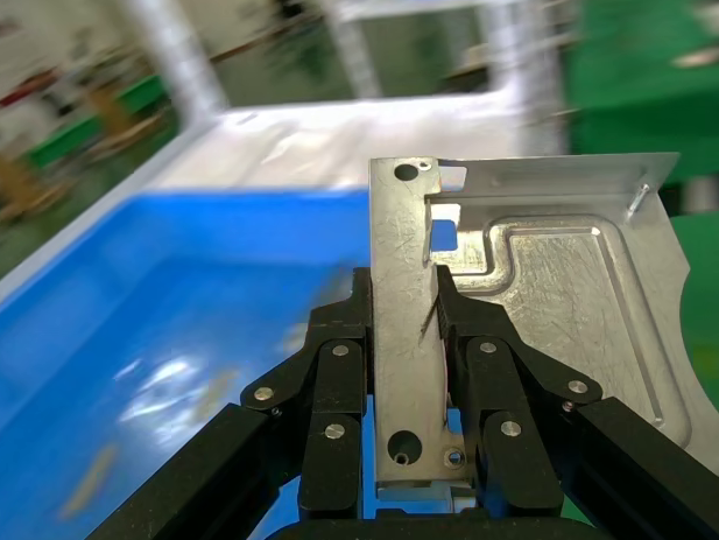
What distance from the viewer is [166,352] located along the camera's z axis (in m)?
0.402

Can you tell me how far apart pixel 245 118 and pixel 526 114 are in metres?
0.381

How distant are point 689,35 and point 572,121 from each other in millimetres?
381

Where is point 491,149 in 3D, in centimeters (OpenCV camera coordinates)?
(13.8, -12.5, 52.7)

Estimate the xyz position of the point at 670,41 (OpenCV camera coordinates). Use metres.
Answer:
(0.755, -0.555, 1.209)

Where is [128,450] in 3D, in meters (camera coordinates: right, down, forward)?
(-0.154, 0.121, 0.339)

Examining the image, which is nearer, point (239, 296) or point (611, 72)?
point (239, 296)

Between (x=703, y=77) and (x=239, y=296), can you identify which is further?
(x=703, y=77)

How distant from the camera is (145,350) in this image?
0.410 m

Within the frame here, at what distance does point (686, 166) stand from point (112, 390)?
1.242 m

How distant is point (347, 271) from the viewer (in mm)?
405

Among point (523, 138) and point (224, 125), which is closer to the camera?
point (523, 138)

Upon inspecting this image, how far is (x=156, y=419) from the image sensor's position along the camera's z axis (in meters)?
0.353

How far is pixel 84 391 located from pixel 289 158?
337 mm

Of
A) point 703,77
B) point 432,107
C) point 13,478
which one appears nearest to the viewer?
point 13,478

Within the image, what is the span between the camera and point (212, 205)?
1.440 ft

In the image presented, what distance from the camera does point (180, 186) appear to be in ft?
2.050

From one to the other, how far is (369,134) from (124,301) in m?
0.322

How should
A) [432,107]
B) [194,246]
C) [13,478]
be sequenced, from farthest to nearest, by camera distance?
[432,107]
[194,246]
[13,478]

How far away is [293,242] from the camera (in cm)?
43.0

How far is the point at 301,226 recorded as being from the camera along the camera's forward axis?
1.370ft

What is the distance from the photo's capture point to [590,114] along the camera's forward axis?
1114 millimetres

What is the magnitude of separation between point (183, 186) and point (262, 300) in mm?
280
